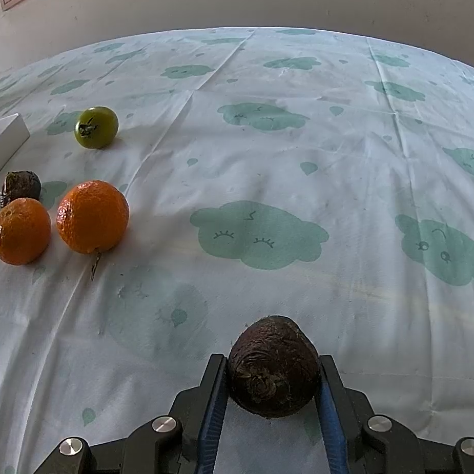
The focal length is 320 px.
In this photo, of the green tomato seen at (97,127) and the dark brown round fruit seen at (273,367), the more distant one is the green tomato.
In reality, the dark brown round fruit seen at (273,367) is 0.03 metres wide.
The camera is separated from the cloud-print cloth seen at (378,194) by 0.18 metres.
